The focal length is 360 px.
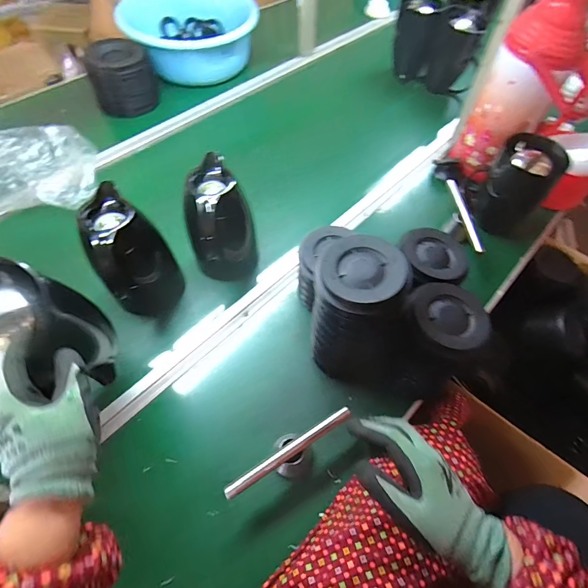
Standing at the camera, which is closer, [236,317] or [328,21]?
[236,317]

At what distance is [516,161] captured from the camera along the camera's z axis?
0.716m

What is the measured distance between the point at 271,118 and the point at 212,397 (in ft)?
3.799

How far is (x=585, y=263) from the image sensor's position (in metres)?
0.827

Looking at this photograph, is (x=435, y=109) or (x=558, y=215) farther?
(x=435, y=109)

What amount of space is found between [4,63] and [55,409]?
64.52 inches

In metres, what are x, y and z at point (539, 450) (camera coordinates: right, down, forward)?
(0.429, 0.273, 0.578)

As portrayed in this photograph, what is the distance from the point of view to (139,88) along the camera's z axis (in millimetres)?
1010

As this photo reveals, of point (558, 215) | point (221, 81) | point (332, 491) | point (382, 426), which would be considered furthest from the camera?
point (221, 81)

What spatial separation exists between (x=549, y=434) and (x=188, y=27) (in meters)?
1.567

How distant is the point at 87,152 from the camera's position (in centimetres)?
81.8

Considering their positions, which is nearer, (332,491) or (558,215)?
(332,491)

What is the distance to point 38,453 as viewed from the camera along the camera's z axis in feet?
0.971

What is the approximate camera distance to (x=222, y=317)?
675 mm

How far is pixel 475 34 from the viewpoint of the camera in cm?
97.2

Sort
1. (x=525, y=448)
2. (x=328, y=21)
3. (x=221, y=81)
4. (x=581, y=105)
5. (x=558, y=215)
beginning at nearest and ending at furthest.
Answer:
(x=525, y=448) < (x=581, y=105) < (x=558, y=215) < (x=221, y=81) < (x=328, y=21)

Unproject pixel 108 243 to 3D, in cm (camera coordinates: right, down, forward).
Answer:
(-25.7, -6.9, 52.3)

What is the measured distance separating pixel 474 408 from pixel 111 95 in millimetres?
1145

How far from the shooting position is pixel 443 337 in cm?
46.0

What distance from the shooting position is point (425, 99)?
1151 millimetres

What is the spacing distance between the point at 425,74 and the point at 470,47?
0.479ft

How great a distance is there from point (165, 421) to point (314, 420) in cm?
24.3

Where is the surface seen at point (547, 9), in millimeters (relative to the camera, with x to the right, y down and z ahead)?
(465, -518, 632)
